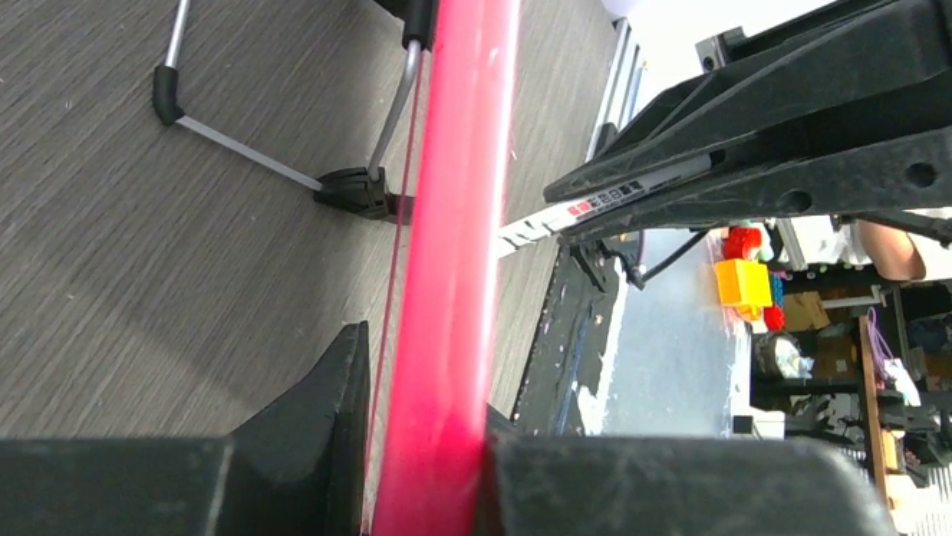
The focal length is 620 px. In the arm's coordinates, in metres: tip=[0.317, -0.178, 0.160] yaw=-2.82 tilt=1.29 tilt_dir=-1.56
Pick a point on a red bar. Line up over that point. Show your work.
Red bar: at (444, 344)
Spot straight below the gripper: (116, 379)
Gap right in the image ≈ -0.058 m, after correcting for the viewing angle (in raw pixels, the point is right of the landing spot)
Gap up in the image ≈ -0.015 m, after correcting for the viewing angle (in raw pixels, the point is above the landing spot)
Image right, in the arm's axes = (cos(yaw), sin(yaw)) = (cos(-2.82), sin(-2.82)) = (-0.949, -0.316)
Image up, in the arm's axes = (-sin(yaw), cos(yaw)) = (0.316, -0.949)
Move = gap right × image right + gap up × image up = -0.058 × (-0.949, -0.316) + (-0.015) × (0.316, -0.949) = (0.050, 0.033) m
New position = tip + move = (0.317, -0.178) + (0.050, 0.033) = (0.367, -0.145) m
Distance to move = √(0.050² + 0.033²) = 0.060 m
Lined up before moving (within 0.02 m)? 0.060 ≥ 0.02, so no
